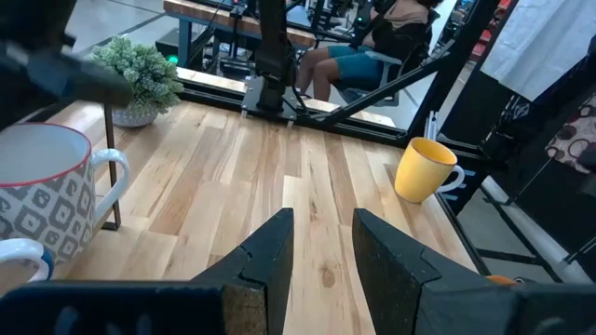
Keeping the gripper fixed, to line up with it the pale handle at pixel (x=106, y=154) would have to be pushed in this view to the right.
To avoid the patterned mug at pixel (x=50, y=213), the gripper should sidestep right.
the on-screen vertical direction for getting the patterned mug at pixel (x=50, y=213) to the pale handle at pixel (x=106, y=154) is up
